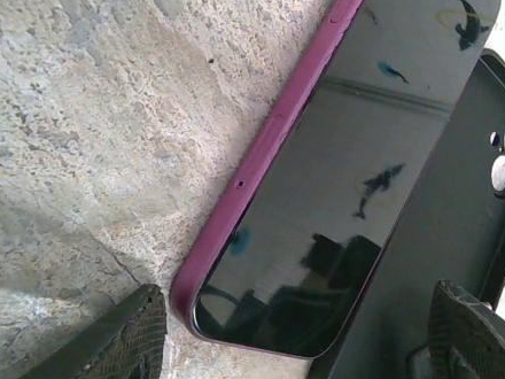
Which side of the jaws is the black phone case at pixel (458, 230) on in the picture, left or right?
right
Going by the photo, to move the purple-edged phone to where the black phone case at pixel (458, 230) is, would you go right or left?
right
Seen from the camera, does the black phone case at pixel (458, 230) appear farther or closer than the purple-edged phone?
farther
